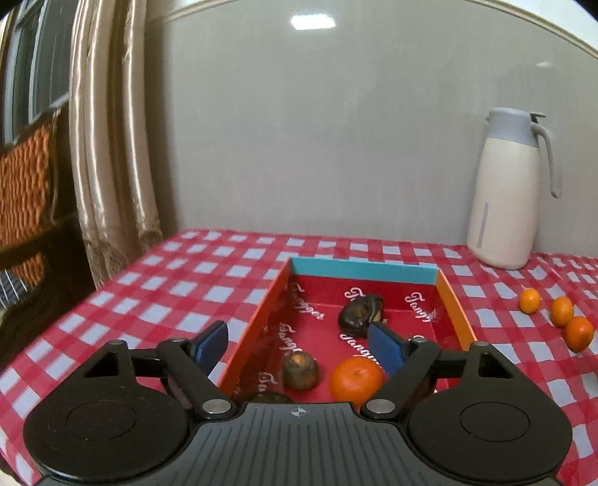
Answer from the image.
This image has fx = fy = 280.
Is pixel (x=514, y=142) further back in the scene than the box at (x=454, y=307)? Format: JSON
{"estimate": true}
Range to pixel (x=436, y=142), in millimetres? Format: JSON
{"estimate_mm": 447}
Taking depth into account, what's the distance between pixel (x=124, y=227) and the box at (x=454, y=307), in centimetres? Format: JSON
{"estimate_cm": 63.1}
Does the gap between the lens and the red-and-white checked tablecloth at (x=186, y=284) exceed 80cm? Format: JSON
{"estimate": false}
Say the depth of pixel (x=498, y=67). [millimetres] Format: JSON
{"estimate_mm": 344}
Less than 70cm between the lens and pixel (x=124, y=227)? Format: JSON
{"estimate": true}
